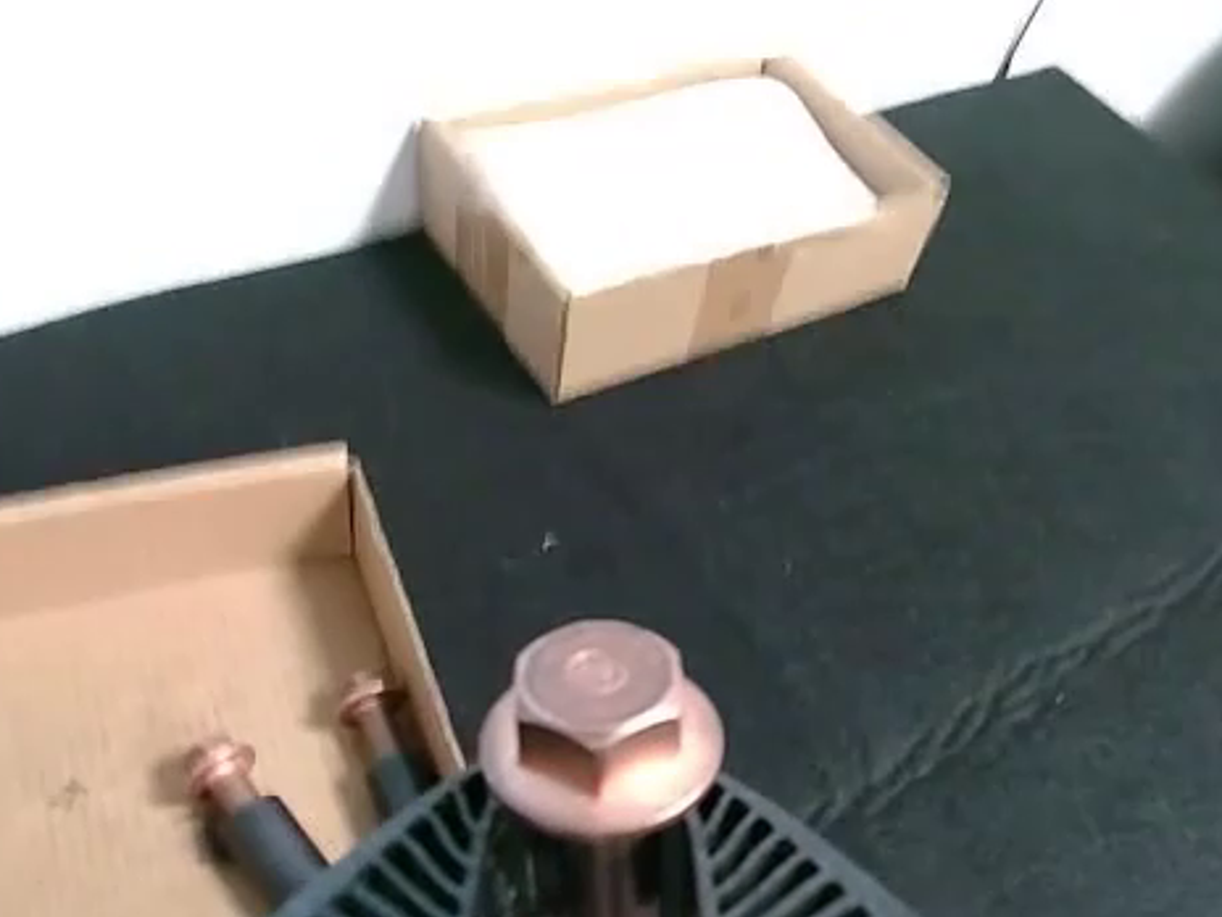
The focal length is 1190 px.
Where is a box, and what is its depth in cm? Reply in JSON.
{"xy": [593, 341], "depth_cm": 42.1}
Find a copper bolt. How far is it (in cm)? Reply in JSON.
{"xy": [219, 768], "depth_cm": 30.6}
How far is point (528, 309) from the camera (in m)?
0.421
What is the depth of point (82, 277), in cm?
40.3
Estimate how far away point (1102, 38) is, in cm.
67.0
